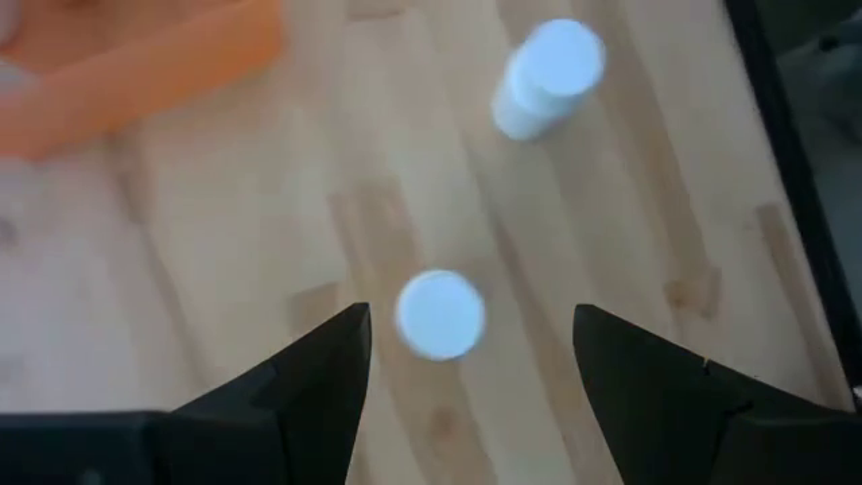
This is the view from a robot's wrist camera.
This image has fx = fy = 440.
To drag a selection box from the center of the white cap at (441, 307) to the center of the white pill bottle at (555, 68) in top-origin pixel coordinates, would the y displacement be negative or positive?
Negative.
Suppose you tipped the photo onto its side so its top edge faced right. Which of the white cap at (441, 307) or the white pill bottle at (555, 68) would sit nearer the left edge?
The white cap.
